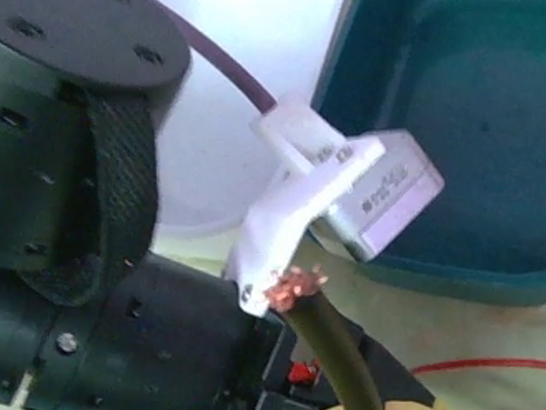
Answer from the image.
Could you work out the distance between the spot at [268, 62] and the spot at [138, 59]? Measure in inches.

They're about 12.7 in apart.

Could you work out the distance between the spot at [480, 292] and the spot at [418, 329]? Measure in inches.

They're about 2.2 in apart.

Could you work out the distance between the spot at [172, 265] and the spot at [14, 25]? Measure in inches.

They're about 3.6 in apart.

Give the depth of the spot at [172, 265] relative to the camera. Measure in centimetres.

It's 20.9 cm away.

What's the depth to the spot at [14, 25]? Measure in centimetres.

14.0 cm.

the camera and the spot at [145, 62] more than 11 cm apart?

yep

